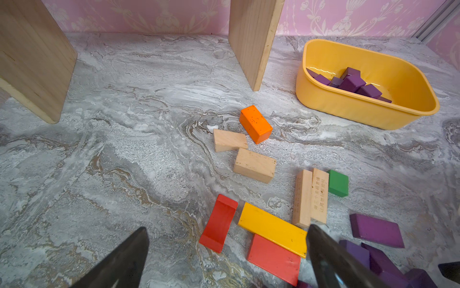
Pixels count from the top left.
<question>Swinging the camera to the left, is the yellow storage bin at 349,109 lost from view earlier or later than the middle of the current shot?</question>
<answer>Earlier</answer>
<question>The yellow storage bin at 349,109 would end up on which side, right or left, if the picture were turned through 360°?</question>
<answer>Right</answer>
